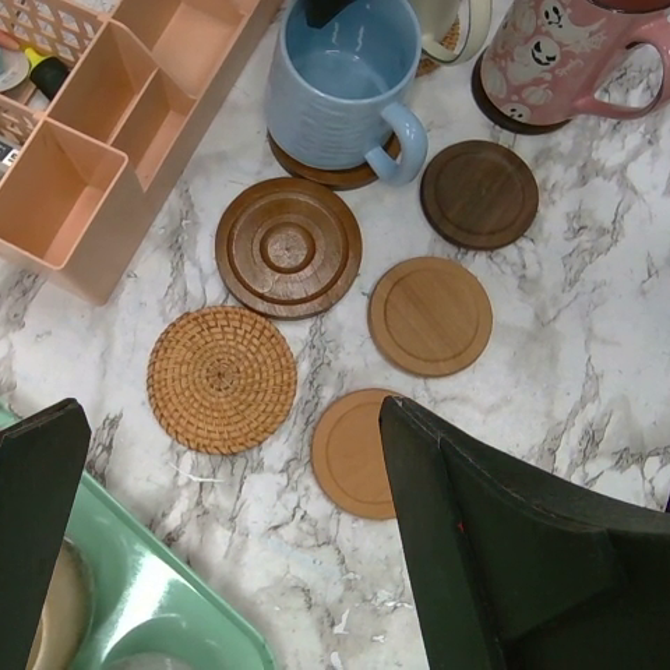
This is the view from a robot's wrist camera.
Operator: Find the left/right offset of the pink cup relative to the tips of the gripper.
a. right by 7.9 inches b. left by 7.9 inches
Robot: a. right by 7.9 inches
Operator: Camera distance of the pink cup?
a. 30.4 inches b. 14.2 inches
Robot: b. 14.2 inches
